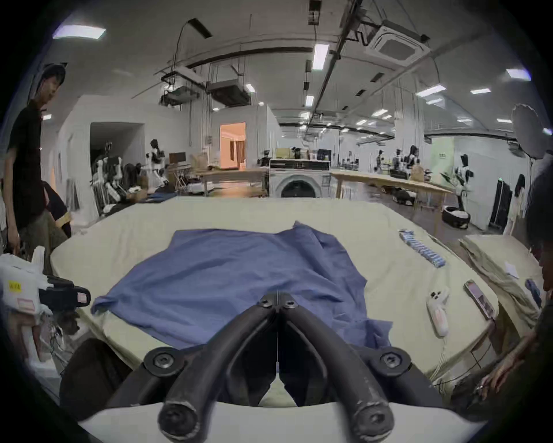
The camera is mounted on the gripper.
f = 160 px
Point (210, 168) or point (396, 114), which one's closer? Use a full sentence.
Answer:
Between point (396, 114) and point (210, 168), the lens is nearest to point (210, 168).
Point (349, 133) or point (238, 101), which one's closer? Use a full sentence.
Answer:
Between point (238, 101) and point (349, 133), the lens is nearest to point (238, 101).
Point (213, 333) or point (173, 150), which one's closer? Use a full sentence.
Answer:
Between point (173, 150) and point (213, 333), the lens is nearest to point (213, 333).
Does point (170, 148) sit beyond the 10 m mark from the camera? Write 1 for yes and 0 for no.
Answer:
0
